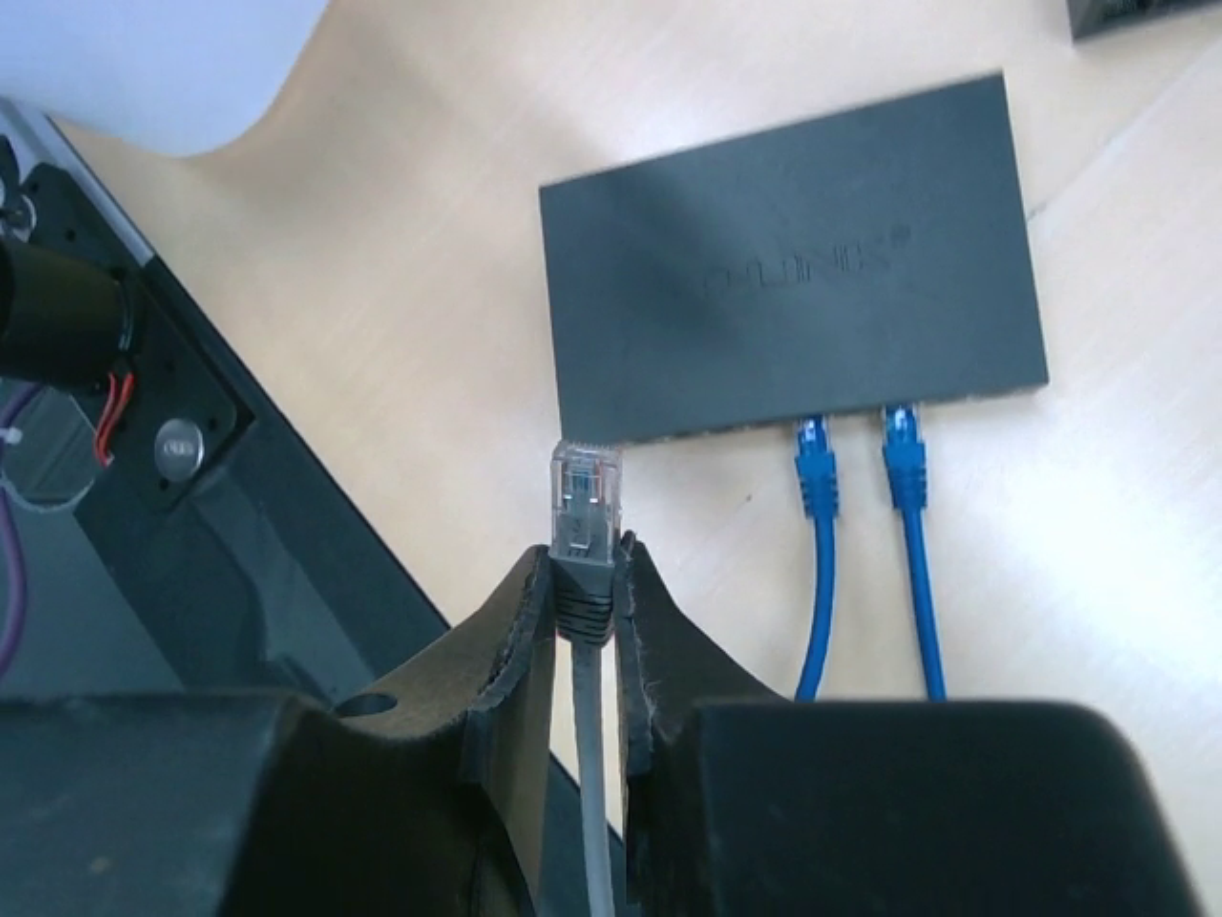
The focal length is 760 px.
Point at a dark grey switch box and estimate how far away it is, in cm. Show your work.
Pixel: (825, 266)
Edge pixels: (549, 300), (1024, 231)
Size in the image = √((1024 - 549)² + (300 - 231)²) = 480 px
Physical size ≈ 15.5 cm
Depth = focal length · physical size / size in the image = 760 · 15.5 / 480 = 24.5 cm
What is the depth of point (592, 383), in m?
0.27
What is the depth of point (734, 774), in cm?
3.3
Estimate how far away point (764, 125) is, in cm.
27.7
